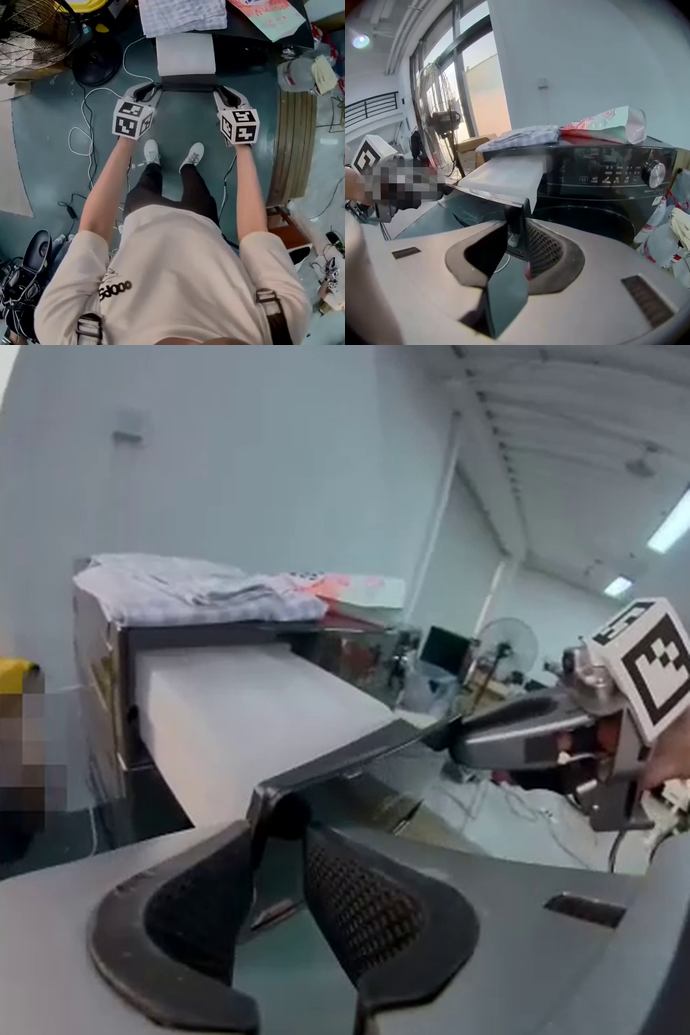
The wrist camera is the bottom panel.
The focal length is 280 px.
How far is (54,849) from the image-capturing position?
0.52 meters

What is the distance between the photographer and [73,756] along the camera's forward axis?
23.41 inches

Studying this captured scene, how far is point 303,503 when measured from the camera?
1.04m

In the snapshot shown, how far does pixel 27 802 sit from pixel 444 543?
3.22 meters

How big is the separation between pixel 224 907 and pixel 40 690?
0.84 meters

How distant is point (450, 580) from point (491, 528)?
1.45 metres

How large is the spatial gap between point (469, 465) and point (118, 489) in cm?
292.2

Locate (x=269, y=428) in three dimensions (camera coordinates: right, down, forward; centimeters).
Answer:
(-21.3, -95.0, 77.1)

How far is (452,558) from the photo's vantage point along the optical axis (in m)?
2.73

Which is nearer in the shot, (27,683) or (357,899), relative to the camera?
(357,899)

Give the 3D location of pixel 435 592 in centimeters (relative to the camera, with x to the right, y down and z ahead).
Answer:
(89.4, -92.9, 269.3)

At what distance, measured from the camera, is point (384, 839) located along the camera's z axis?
0.287 feet

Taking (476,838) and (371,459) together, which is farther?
(476,838)

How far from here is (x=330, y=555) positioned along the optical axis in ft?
4.26

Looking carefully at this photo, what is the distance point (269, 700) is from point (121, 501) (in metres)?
0.86

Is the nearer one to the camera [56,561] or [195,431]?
[56,561]

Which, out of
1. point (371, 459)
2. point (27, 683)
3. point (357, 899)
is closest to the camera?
point (357, 899)

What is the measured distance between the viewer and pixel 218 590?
0.21m

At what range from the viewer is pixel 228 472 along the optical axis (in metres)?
0.75

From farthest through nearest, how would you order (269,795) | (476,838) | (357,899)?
(476,838)
(269,795)
(357,899)

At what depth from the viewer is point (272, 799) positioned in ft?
0.32

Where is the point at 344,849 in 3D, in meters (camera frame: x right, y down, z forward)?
(0.002, 0.052, 0.086)

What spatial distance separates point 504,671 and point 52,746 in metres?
4.44
